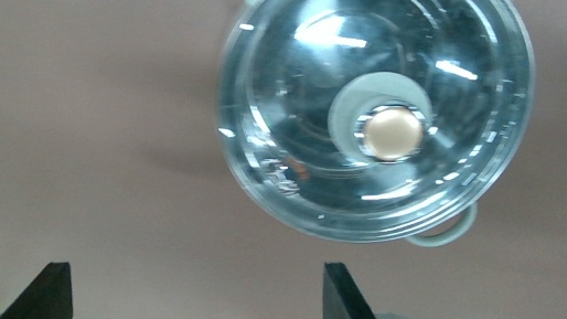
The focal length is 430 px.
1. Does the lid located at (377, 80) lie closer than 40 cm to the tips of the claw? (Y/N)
Y.
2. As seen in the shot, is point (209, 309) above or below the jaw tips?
Below.
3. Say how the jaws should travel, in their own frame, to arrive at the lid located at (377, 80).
Right: 11.6 cm, up: 7.1 cm, forward: 14.0 cm.
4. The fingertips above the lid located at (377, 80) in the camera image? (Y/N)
N.
